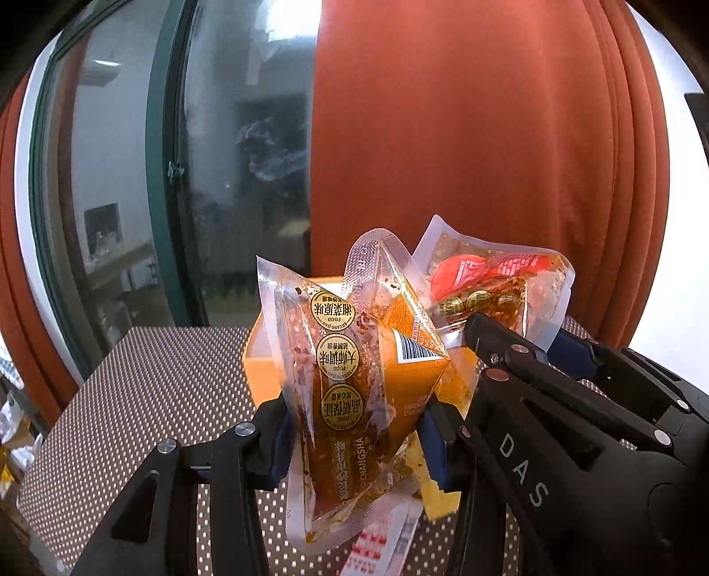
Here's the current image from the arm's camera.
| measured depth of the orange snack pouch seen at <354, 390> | 0.08 m. |
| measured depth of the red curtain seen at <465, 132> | 0.38 m. |
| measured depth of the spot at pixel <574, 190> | 0.42 m. |
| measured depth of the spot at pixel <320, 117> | 0.36 m. |
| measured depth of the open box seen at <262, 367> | 0.29 m. |
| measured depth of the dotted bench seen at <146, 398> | 0.33 m. |
